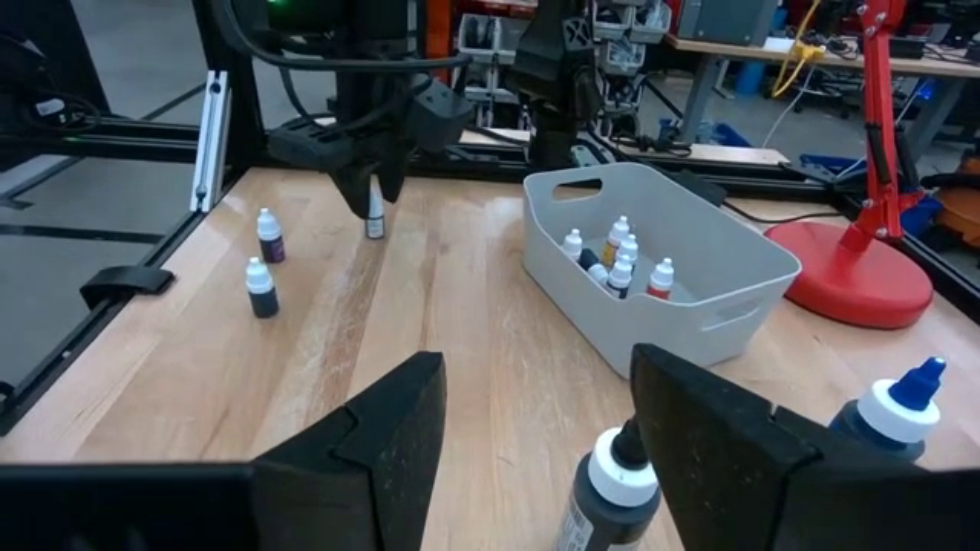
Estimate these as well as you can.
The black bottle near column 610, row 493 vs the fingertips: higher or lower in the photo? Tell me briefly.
In the photo, the black bottle near column 610, row 493 appears lower than the fingertips.
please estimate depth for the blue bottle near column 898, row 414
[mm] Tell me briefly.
220 mm from the camera.
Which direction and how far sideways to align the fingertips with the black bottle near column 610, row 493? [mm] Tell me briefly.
Approximately 34 mm to the right.
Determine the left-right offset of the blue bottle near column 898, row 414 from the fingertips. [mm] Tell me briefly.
From here, 171 mm to the right.
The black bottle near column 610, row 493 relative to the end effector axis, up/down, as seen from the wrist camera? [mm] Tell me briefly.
Looks like 89 mm down.
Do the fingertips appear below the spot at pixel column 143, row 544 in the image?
No.
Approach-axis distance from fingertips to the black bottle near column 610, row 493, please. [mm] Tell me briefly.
Roughly 53 mm ahead of the tips.
